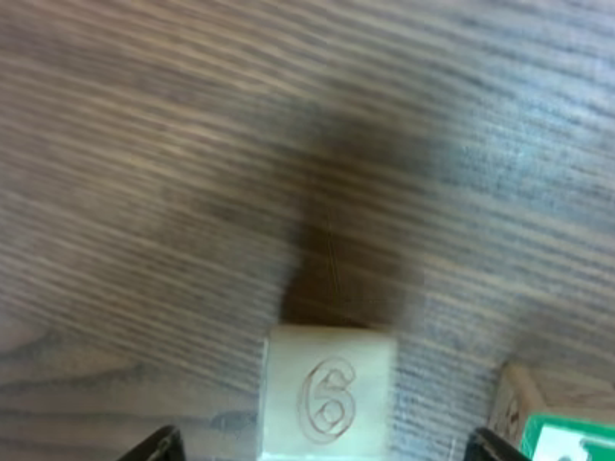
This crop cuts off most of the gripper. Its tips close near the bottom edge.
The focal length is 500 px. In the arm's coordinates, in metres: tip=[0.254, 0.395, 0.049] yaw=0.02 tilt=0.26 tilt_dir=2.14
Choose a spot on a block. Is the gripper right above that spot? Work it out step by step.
Block: pixel (328, 371)
Where the gripper would land: (336, 396)
Offset right in the image ≈ -0.002 m
Offset up in the image ≈ 0.005 m
Image right, in the arm's axes = (cos(yaw), sin(yaw)) = (cos(0.02), sin(0.02)) = (1.000, 0.020)
Image up, in the arm's axes = (-sin(yaw), cos(yaw)) = (-0.020, 1.000)
Move = offset right × image right + offset up × image up = -0.002 × (1.000, 0.020) + 0.005 × (-0.020, 1.000) = (-0.002, 0.005) m
New position = tip + move = (0.254, 0.395) + (-0.002, 0.005) = (0.252, 0.400) m
Distance to move = √((-0.002)² + 0.005²) = 0.005 m
Lined up (within 0.02 m)? 0.005 < 0.02, so yes
